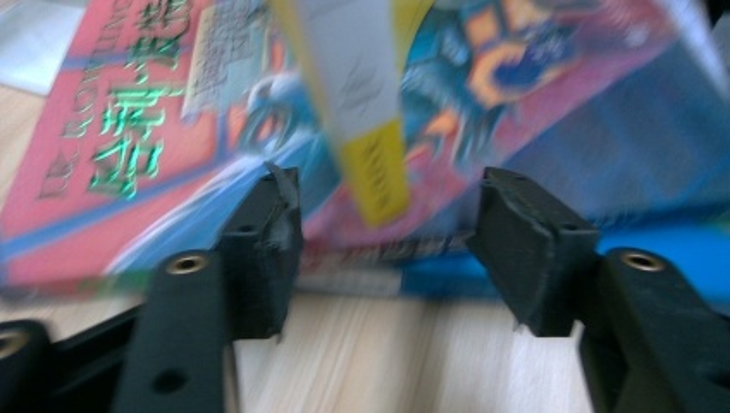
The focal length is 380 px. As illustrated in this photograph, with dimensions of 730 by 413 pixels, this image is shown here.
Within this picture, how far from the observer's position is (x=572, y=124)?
126mm

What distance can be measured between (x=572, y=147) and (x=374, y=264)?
2.94 inches

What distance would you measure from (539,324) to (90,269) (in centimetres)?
12.1

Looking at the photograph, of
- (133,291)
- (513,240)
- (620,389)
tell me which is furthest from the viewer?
(133,291)

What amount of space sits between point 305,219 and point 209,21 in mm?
108

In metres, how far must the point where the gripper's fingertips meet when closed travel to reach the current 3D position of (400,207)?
0.004

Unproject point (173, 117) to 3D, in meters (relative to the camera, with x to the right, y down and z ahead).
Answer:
(-0.071, -0.033, 0.138)

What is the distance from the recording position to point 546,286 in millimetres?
74

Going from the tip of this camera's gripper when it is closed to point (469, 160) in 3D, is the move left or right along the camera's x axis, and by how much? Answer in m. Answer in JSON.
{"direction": "right", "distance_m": 0.024}

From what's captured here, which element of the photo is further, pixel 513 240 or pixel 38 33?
pixel 38 33

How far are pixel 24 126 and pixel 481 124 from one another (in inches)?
9.89

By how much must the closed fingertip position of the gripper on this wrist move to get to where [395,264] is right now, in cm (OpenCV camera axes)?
(0.0, 1.6, 0.8)

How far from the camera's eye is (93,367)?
65 mm

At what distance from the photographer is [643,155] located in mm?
118

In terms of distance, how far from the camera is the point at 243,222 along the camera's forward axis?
0.08m

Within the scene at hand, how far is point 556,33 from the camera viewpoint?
15.2 centimetres

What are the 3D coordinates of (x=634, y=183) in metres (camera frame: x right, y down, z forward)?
(0.082, -0.007, 0.113)

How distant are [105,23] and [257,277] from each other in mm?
150

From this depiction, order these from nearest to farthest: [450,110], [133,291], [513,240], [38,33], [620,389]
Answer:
[620,389], [513,240], [133,291], [450,110], [38,33]

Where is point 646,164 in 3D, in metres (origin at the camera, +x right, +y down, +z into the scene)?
(0.088, -0.013, 0.116)

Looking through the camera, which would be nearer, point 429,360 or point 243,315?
point 243,315

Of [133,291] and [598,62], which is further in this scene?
[598,62]

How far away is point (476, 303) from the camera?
0.14m

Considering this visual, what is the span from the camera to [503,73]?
14.2 cm

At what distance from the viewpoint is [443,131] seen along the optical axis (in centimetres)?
12.8

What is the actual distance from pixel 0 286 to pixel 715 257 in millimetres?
214

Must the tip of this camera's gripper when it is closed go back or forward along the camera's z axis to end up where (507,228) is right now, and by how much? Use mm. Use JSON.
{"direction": "back", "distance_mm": 27}
